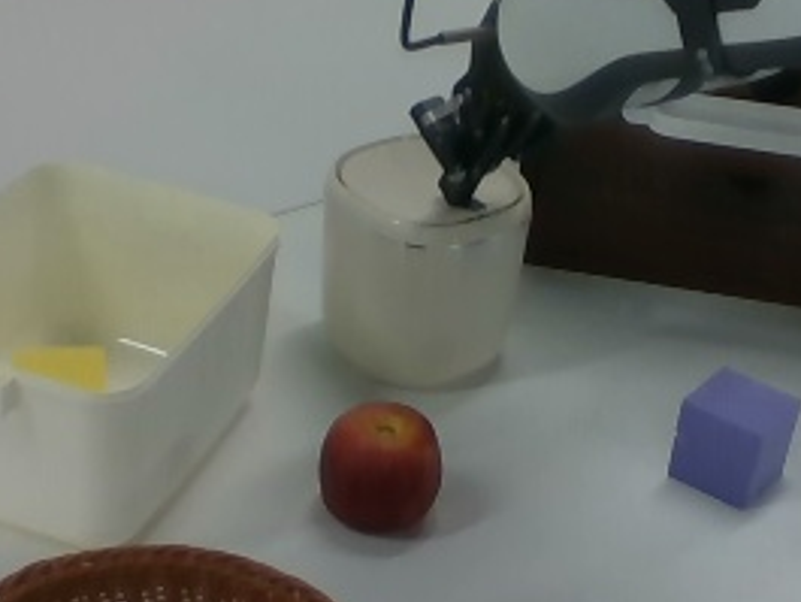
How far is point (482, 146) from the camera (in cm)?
117.3
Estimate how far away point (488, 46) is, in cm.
111.0
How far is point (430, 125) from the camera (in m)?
1.141
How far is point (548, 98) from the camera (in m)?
0.937
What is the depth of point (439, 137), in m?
1.145
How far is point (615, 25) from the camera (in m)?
0.888
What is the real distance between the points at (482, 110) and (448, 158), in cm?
4.6
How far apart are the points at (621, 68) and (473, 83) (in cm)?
24.3
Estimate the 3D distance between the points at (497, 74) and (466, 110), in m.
0.037
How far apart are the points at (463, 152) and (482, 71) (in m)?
0.085
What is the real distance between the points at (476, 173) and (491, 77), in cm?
11.0
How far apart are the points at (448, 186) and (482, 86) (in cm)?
11.0
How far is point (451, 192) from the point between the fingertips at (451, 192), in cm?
1.6
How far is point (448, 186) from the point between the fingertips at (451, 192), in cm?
2.3
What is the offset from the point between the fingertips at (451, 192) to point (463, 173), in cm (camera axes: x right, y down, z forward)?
0.7, -1.0, -3.0
